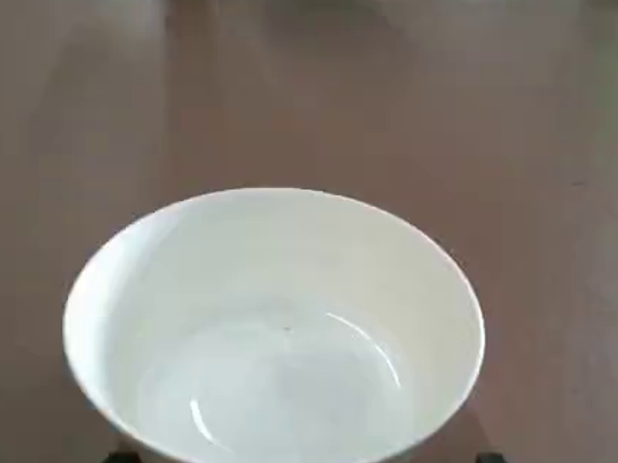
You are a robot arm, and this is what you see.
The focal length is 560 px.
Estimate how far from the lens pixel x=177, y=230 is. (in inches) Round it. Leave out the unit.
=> 8
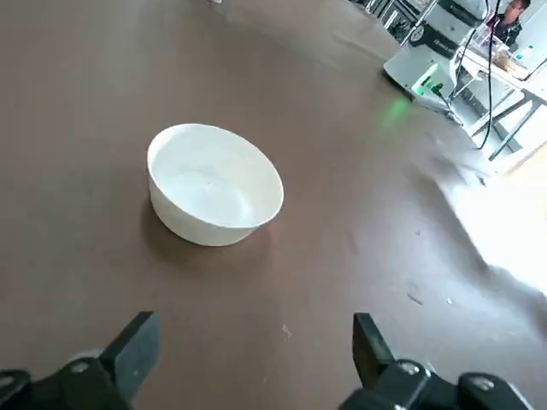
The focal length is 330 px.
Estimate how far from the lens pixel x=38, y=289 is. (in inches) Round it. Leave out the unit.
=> 8
